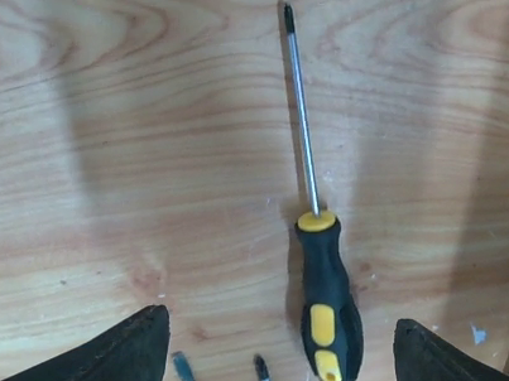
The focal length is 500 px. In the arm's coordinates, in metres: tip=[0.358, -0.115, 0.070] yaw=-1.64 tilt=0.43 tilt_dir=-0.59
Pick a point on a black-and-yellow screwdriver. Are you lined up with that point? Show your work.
Black-and-yellow screwdriver: at (325, 295)
Where the gripper would land: (250, 239)
Gap right in the picture ≈ 0.027 m
Gap up in the picture ≈ -0.019 m
Picture right, in the arm's axes = (cos(yaw), sin(yaw)) = (cos(-1.64), sin(-1.64)) = (-0.069, -0.998)
Picture up, in the arm's axes = (-sin(yaw), cos(yaw)) = (0.998, -0.069)
Move = gap right * picture right + gap up * picture up = 0.027 * (-0.069, -0.998) + (-0.019) * (0.998, -0.069) = (-0.021, -0.026) m
Target = tip + move = (0.358, -0.115) + (-0.021, -0.026) = (0.337, -0.141) m
Distance to move = sqrt((-0.021)^2 + (-0.026)^2) = 0.033 m
Lined up (within 0.02 m)? 0.033 >= 0.02, so no
